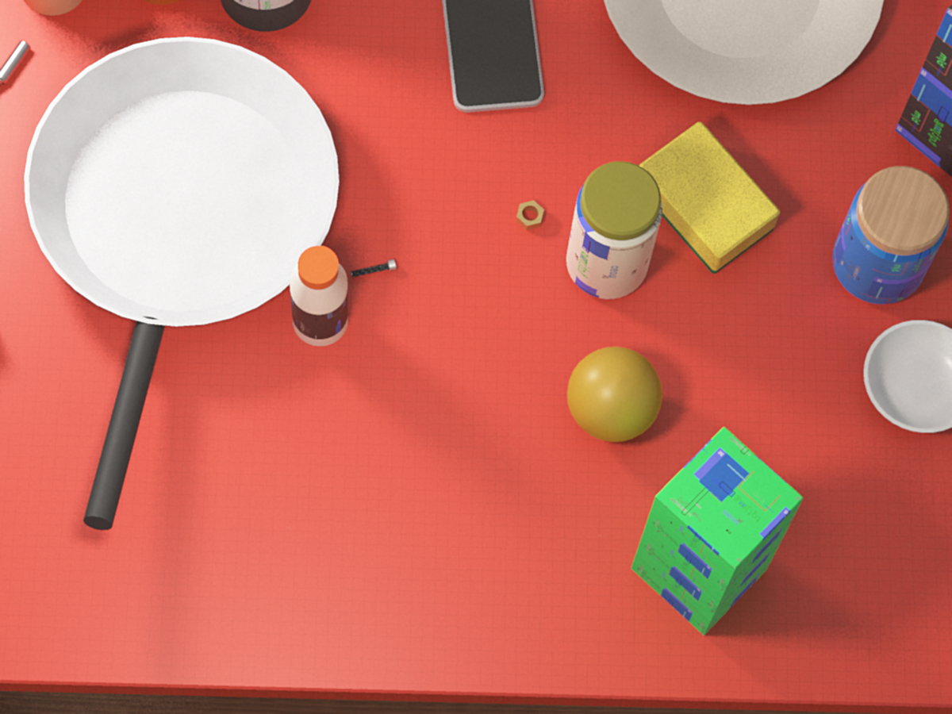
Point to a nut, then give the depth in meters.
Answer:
[533, 208], 2.203 meters

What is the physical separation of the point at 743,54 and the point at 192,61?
44.0cm

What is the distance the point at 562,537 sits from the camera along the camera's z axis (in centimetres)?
212.1

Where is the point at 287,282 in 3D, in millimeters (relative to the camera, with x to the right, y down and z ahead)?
(-143, -56, 2133)

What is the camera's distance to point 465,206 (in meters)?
2.208

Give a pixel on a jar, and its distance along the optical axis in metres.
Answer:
(614, 230), 2.061 metres

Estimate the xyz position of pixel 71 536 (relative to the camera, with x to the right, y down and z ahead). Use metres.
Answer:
(-0.302, 0.134, 2.107)

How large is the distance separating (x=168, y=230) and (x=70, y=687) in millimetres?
364

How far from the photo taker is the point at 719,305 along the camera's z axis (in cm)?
218.8

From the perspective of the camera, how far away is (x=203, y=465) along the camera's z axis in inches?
83.83

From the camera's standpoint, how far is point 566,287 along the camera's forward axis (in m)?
2.188

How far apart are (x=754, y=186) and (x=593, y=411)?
0.233 meters

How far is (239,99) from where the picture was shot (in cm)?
222.4

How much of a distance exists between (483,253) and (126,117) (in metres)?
0.302

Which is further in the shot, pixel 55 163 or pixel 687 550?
pixel 55 163

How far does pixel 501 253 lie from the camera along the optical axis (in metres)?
2.196

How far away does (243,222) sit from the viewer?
2.192 meters

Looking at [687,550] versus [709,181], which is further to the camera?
[709,181]
